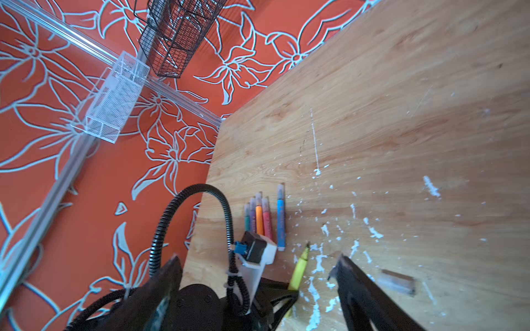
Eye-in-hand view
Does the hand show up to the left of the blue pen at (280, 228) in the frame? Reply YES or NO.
YES
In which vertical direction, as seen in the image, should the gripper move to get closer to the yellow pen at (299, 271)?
down
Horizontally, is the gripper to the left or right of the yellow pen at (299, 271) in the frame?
left
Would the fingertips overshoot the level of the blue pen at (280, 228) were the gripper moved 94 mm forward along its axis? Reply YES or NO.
NO
